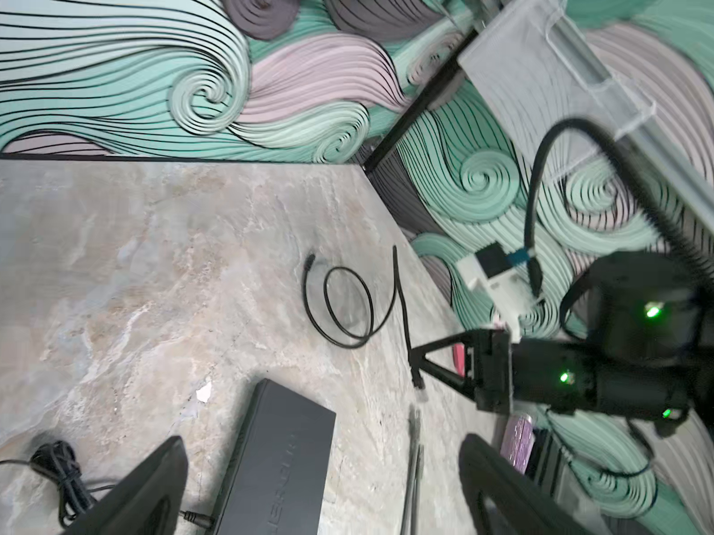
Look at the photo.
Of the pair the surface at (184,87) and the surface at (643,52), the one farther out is the surface at (643,52).
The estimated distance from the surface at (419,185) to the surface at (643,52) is 406 mm.
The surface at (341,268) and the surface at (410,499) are 338 mm apart.
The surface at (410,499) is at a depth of 409 mm.
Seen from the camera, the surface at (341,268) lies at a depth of 550 mm.
